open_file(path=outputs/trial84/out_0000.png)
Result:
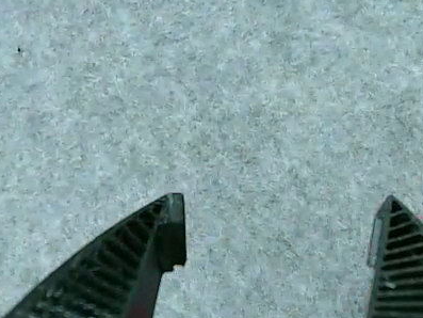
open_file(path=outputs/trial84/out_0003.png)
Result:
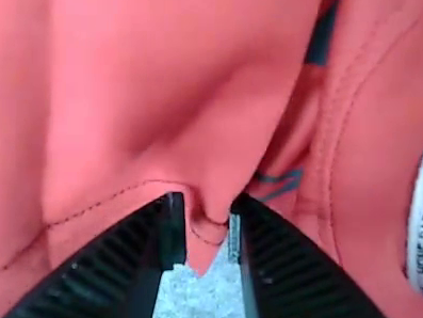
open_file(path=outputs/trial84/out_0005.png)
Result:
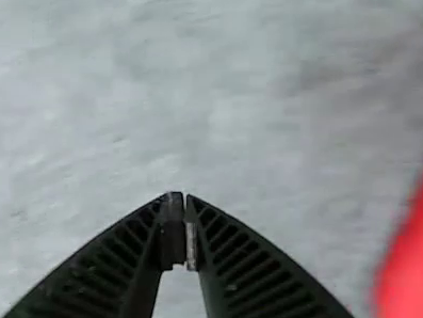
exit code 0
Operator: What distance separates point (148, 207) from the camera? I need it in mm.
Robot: 126 millimeters
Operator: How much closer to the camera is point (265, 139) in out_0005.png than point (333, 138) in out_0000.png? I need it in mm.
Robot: 65 millimeters
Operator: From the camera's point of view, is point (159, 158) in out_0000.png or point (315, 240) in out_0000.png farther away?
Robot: point (159, 158) in out_0000.png
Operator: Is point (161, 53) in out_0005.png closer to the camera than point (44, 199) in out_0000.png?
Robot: yes
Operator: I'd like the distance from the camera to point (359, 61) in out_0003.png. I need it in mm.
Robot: 102 millimeters
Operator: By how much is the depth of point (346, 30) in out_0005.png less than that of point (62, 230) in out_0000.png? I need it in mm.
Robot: 95 millimeters
